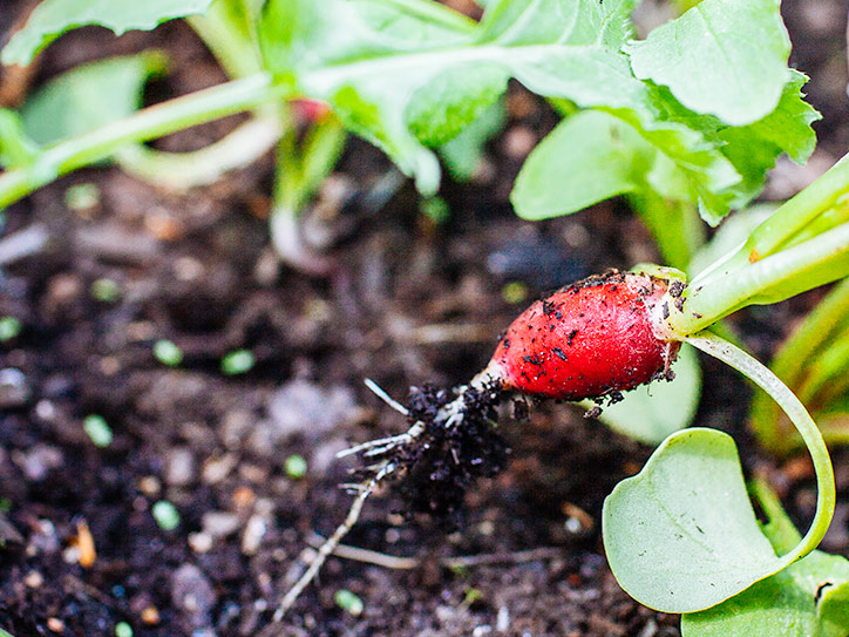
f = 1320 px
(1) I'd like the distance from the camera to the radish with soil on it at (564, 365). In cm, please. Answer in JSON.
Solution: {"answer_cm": 16.4}
